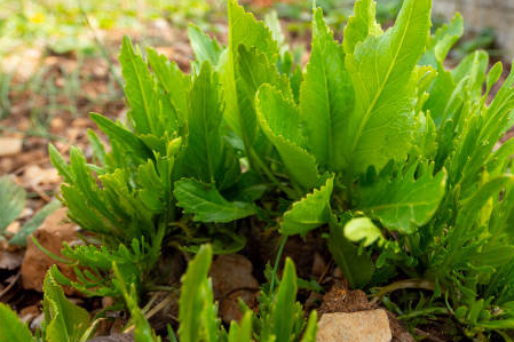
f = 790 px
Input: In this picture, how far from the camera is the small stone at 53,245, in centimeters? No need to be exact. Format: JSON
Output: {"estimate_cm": 52}
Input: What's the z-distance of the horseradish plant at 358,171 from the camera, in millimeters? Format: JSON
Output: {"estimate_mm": 470}
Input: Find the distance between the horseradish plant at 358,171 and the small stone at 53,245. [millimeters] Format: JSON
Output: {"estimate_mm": 212}
